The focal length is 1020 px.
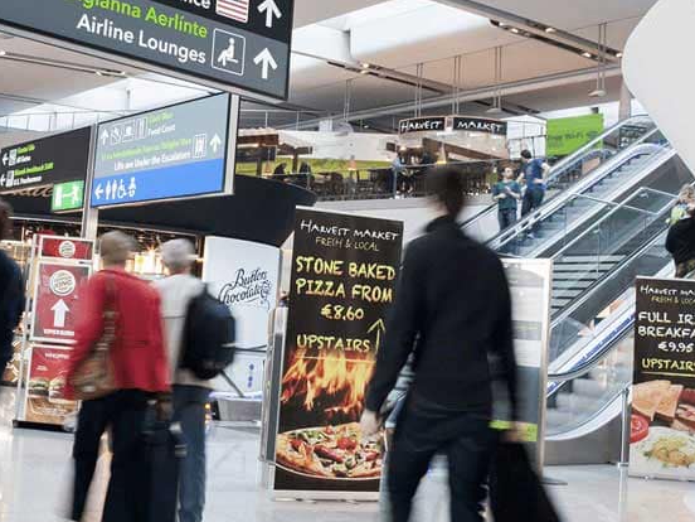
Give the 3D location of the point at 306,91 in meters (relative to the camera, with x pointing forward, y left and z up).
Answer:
(24.08, 0.97, 4.00)

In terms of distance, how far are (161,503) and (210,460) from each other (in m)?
3.99

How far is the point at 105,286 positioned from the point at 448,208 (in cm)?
163

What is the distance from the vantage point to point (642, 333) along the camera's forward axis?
1027 centimetres

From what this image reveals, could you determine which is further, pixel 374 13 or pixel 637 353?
pixel 374 13

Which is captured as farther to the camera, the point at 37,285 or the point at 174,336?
the point at 37,285

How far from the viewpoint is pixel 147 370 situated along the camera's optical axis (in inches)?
175

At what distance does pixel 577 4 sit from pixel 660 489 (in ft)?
31.7

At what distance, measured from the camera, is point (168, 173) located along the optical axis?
861cm

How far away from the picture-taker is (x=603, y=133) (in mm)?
17120

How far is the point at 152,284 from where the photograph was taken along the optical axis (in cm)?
474

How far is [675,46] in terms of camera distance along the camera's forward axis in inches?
314

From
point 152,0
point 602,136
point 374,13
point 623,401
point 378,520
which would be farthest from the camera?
point 374,13

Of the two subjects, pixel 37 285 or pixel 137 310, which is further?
pixel 37 285

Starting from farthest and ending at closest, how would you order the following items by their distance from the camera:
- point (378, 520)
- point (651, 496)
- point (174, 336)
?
point (651, 496), point (378, 520), point (174, 336)

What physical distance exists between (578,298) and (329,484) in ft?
20.5

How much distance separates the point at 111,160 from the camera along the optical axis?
380 inches

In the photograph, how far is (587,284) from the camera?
12.7 meters

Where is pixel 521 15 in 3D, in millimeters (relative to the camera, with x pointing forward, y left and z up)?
(17380, -2862, 4076)

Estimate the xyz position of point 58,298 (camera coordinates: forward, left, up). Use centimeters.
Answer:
(996, 288, -38)

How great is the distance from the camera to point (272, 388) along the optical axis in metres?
8.70

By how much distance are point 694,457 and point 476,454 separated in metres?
7.39

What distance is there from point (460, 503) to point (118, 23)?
2290mm
